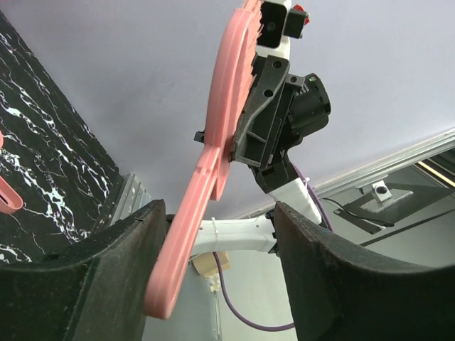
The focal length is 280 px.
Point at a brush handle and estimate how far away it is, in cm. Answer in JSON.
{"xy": [169, 269], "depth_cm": 9.5}
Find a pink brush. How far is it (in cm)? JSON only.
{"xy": [232, 77], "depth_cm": 12.9}
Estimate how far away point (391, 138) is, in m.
0.77
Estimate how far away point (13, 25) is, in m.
0.55
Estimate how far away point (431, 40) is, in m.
0.63
